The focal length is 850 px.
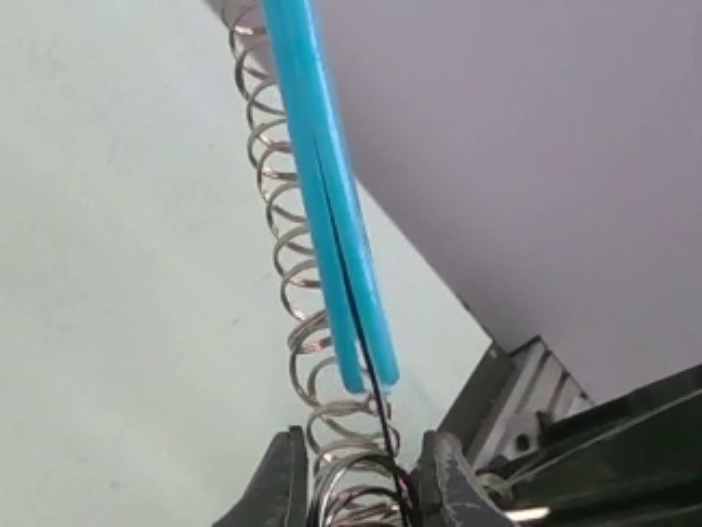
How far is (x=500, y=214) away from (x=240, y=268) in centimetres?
31.9

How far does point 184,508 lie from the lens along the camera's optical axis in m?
0.448

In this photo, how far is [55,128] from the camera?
1.844 feet

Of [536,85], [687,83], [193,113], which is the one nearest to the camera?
[193,113]

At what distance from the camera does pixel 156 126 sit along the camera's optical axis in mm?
637

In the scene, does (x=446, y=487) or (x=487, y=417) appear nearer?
(x=446, y=487)

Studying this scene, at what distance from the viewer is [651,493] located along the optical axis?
7.97 inches

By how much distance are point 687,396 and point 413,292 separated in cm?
53.9

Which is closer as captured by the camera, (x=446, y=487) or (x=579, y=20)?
(x=446, y=487)

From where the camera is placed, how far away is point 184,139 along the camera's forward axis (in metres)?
0.651

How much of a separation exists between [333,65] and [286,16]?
2.266ft

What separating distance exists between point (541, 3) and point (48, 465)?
0.566 m

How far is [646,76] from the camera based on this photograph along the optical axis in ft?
2.417

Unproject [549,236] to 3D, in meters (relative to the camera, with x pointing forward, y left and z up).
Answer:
(0.816, -0.192, 0.025)

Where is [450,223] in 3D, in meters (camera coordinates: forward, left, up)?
(0.851, -0.100, 0.039)

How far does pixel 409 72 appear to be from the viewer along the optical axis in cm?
81.8

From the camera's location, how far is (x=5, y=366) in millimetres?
429
